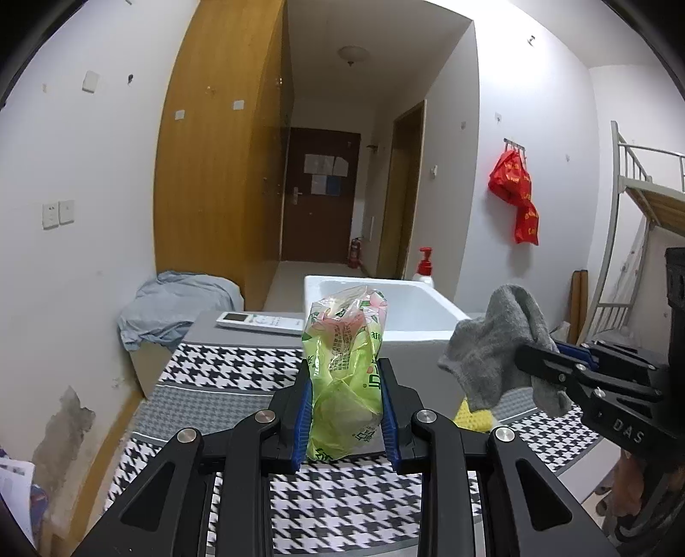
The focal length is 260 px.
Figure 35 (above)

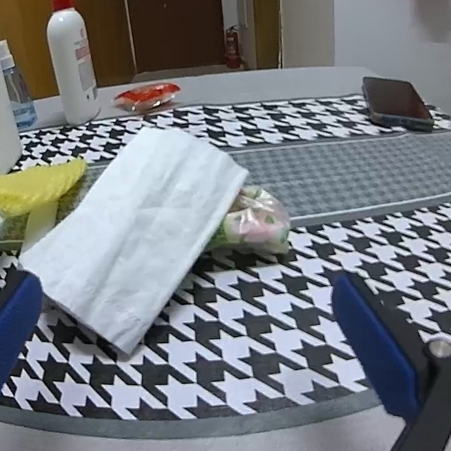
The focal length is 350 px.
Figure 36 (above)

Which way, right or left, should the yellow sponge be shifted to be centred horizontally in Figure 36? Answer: Right.
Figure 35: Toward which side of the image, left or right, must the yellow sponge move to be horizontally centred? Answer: Left.
